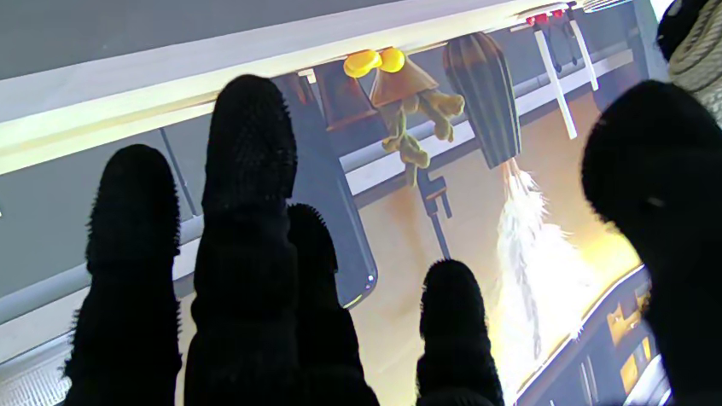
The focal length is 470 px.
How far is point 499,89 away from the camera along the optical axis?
27.33 inches

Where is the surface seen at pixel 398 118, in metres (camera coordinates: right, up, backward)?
(0.044, 0.102, -0.568)

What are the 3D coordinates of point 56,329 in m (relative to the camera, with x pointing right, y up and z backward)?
(-0.238, -0.099, -0.345)

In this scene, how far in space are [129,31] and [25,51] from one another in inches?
3.33

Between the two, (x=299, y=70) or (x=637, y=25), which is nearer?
(x=299, y=70)

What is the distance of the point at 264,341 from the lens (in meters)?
0.08

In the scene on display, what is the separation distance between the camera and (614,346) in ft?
2.82

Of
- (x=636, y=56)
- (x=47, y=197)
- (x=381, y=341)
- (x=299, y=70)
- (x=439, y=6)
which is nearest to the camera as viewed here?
(x=47, y=197)

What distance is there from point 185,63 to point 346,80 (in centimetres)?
18.3

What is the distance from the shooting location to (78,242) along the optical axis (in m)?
0.36

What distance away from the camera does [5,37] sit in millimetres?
335

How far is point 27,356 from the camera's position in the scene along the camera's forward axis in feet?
1.09

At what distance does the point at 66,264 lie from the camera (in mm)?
352

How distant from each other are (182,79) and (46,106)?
4.53 inches

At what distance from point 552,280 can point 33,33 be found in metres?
0.73

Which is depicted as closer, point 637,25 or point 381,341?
point 381,341

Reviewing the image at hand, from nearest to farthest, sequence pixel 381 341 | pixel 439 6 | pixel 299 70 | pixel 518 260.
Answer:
pixel 299 70 → pixel 381 341 → pixel 439 6 → pixel 518 260

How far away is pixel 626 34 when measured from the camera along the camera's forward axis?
942 mm

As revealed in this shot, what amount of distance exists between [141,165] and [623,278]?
0.95 metres

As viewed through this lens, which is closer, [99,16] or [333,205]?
[99,16]

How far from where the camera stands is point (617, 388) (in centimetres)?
86.0

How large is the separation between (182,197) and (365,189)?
20.8 cm

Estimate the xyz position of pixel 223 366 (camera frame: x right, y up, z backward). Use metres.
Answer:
(-0.023, -0.028, -0.078)
